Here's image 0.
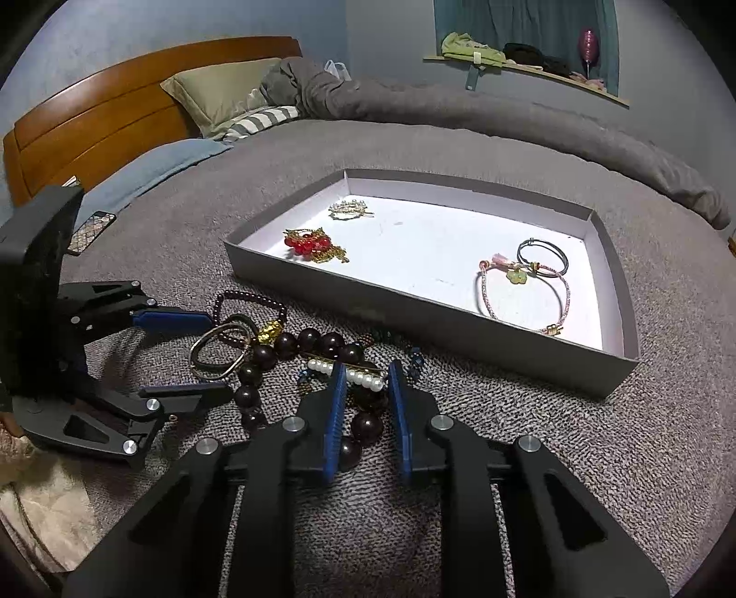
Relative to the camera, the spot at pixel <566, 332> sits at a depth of 149 millimetres.
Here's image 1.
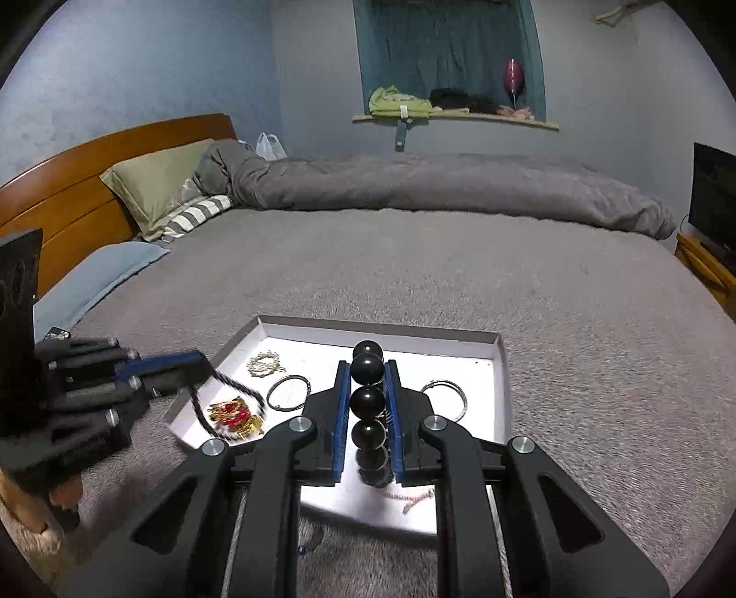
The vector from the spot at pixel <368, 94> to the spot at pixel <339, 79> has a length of 280 millimetres.
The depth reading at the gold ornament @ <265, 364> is 314 millimetres.
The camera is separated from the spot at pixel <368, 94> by 1802 millimetres.
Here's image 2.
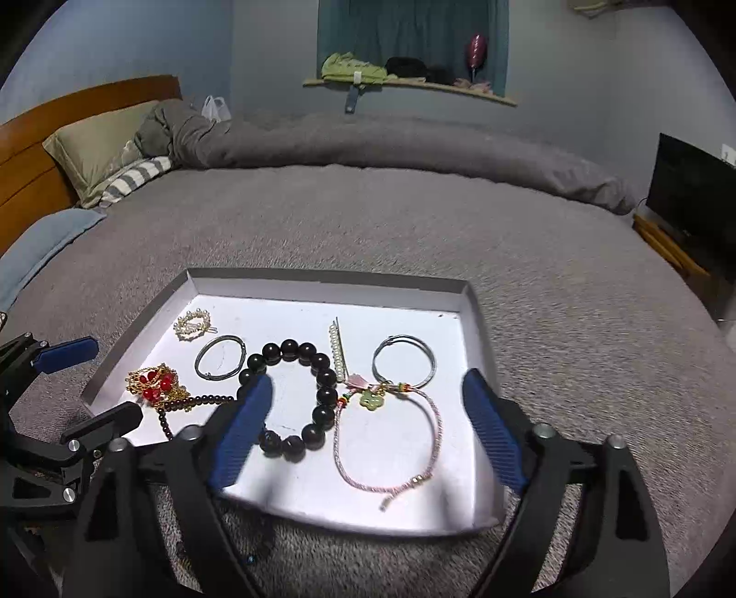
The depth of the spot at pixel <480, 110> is 1631 millimetres.
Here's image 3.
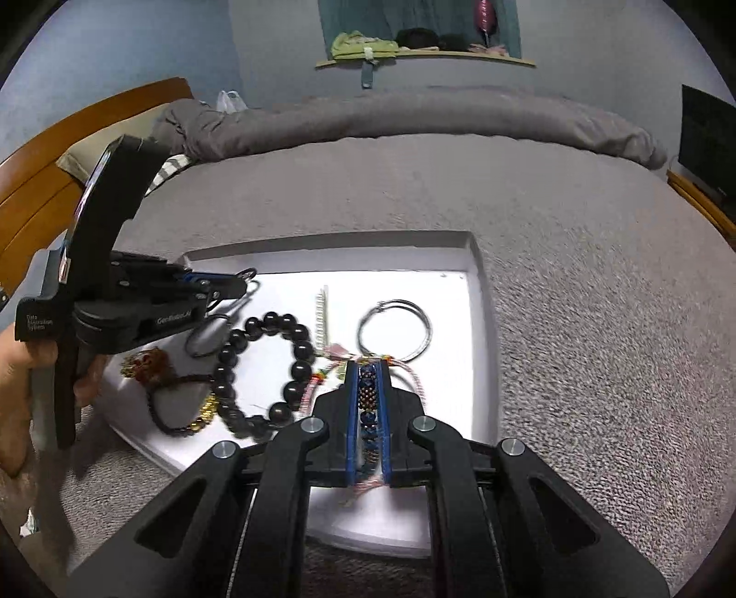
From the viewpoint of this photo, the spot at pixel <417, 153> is 473 millimetres away.
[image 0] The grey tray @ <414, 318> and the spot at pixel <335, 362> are 49 millimetres apart.
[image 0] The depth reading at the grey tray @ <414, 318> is 145 millimetres.
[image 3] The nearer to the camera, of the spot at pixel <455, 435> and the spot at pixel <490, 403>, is the spot at pixel <455, 435>.
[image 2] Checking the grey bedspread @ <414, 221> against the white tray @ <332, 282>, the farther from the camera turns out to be the grey bedspread.
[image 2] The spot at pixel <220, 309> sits 262 millimetres from the camera.
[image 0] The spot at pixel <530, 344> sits 116 millimetres from the camera.
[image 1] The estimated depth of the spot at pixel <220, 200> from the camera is 1016 millimetres.
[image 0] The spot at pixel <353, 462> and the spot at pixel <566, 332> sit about 150 millimetres from each other.
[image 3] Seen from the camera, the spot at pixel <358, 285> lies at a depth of 223 millimetres.
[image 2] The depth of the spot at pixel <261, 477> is 140 millimetres.
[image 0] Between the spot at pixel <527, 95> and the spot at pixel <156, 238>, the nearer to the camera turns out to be the spot at pixel <156, 238>.
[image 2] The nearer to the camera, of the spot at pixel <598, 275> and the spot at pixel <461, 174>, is the spot at pixel <598, 275>.
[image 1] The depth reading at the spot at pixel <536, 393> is 229 millimetres.
